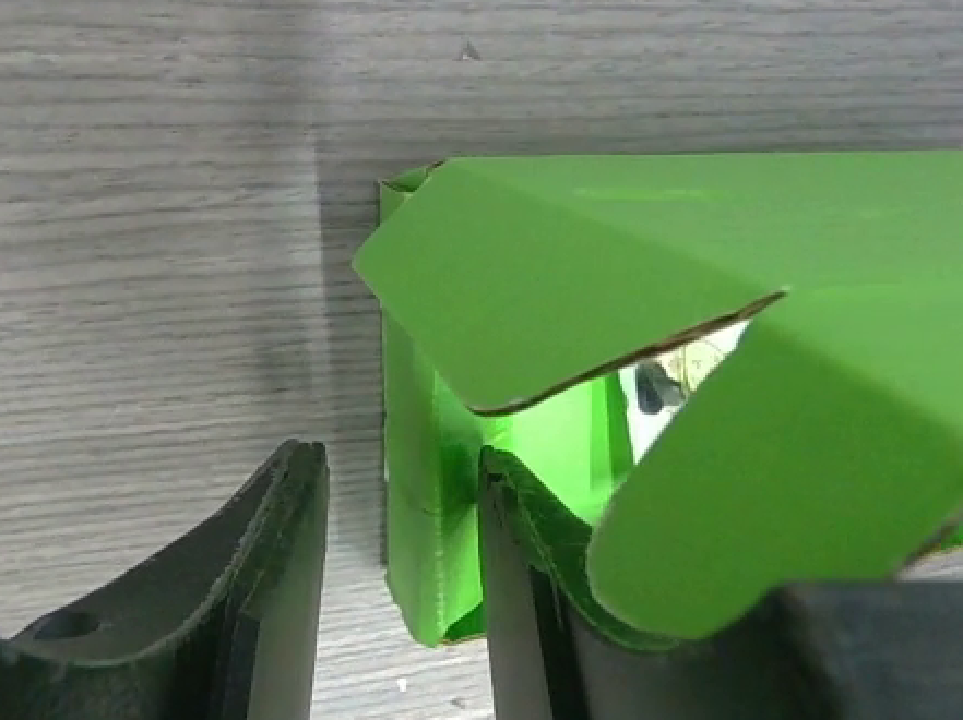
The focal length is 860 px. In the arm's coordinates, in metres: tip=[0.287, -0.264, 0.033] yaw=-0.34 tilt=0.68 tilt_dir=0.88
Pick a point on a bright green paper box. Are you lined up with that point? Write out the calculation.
Bright green paper box: at (913, 369)
Going straight down, the gripper lands at: (400, 469)
Gap right in the picture ≈ 0.019 m
Gap up in the picture ≈ 0.037 m
Picture right, in the arm's axes = (cos(yaw), sin(yaw)) = (cos(-0.34), sin(-0.34)) = (0.943, -0.333)
Picture up, in the arm's axes = (-sin(yaw), cos(yaw)) = (0.333, 0.943)
Move = gap right × picture right + gap up × picture up = 0.019 × (0.943, -0.333) + 0.037 × (0.333, 0.943) = (0.030, 0.029) m
Target = tip + move = (0.287, -0.264) + (0.030, 0.029) = (0.317, -0.235) m
Length of the move = √(0.030² + 0.029²) = 0.042 m
Lined up (within 0.02 m)? 0.042 ≥ 0.02, so no
